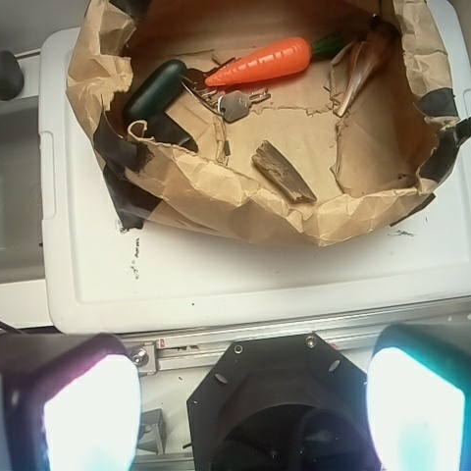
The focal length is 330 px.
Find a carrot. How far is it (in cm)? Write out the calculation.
Pixel: (288, 56)
Edge pixels: (208, 76), (311, 50)
Span in the image = sqrt((311 - 208)^2 + (76 - 50)^2) = 106 px
Actual span: about 9.3 cm
Distance = focal length * actual span / span in the image = 330 * 9.3 / 106 = 29.0 cm
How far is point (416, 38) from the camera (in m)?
0.188
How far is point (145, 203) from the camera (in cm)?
21.6
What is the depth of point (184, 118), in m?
0.296
